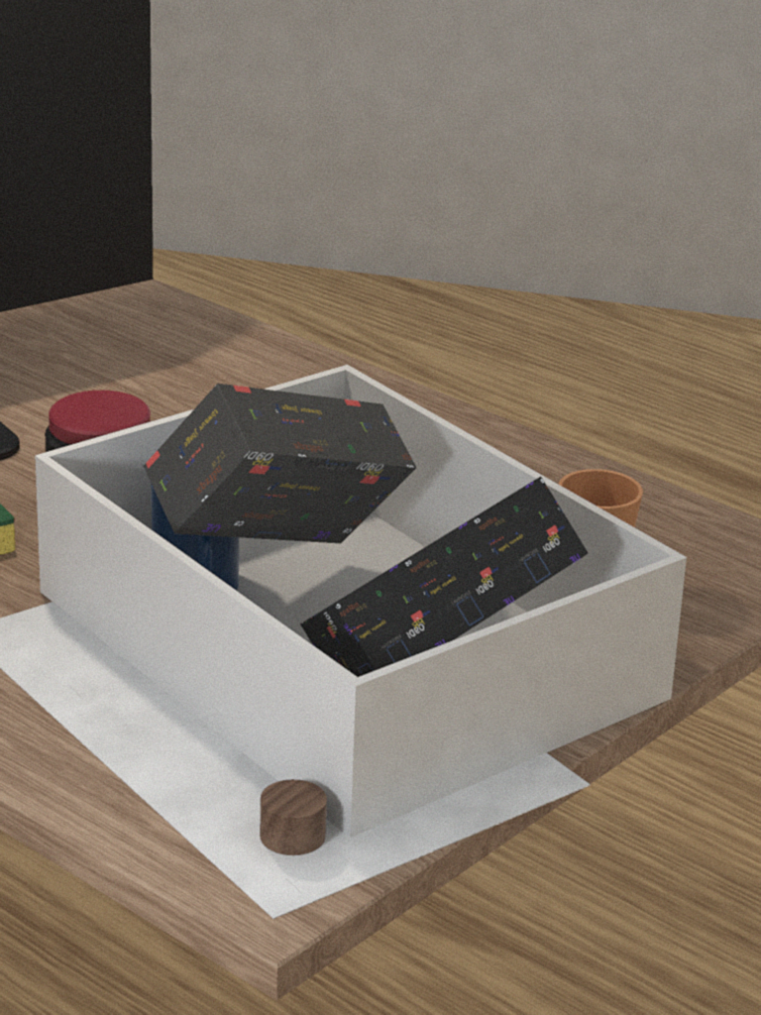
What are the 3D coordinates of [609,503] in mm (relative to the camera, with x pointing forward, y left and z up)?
(1873, -183, 4)

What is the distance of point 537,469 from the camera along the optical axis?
206.6cm

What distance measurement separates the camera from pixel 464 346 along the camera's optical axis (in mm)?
4103

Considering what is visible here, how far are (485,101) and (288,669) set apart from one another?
108.21 inches

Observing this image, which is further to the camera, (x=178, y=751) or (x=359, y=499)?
(x=359, y=499)

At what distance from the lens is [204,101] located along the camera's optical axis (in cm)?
430.0

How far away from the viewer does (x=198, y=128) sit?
432.6 cm

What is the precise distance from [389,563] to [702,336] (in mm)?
2374

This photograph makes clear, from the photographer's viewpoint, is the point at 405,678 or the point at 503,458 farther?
the point at 503,458

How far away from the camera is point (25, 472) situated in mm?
2027

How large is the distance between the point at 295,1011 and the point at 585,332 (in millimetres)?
1911

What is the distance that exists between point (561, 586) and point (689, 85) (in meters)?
2.461

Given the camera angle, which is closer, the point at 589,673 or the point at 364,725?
the point at 364,725

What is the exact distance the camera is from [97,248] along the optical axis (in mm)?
2106

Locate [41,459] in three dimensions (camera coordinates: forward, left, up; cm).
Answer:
(178.4, 25.8, 3.7)

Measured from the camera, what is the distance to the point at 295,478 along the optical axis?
5.678ft

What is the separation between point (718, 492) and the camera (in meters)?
3.645
